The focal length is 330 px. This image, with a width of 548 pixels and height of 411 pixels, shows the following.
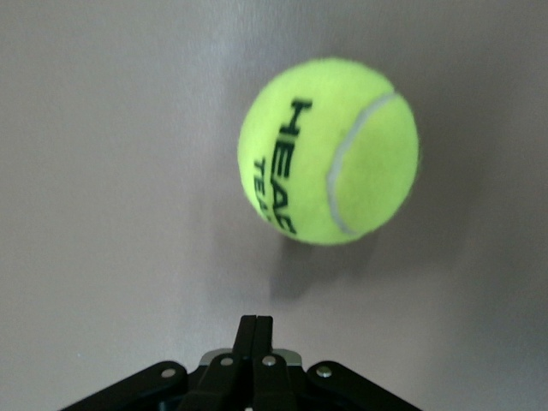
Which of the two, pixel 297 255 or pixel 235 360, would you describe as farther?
pixel 297 255

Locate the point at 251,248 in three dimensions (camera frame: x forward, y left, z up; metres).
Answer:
(0.170, 0.013, -0.020)

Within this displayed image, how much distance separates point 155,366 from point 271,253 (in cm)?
7.7

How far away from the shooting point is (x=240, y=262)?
173 millimetres

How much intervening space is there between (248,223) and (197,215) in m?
0.03

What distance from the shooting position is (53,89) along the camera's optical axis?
0.15 m

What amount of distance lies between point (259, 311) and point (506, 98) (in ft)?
0.51

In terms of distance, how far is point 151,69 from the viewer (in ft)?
0.48

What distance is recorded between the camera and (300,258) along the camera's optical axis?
17.0cm

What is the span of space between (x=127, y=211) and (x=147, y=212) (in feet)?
0.04

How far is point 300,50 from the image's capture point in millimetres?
141

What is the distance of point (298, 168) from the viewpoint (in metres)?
0.12

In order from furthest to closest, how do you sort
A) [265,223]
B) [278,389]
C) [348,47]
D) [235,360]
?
1. [265,223]
2. [348,47]
3. [235,360]
4. [278,389]

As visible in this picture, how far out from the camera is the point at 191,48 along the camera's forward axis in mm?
142

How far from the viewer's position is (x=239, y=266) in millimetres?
174

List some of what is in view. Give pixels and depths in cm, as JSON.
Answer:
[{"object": "tennis ball", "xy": [330, 151], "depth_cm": 11.1}]

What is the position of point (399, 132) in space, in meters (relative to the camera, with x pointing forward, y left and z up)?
(0.115, -0.043, 0.027)

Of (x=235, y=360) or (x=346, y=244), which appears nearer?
(x=235, y=360)
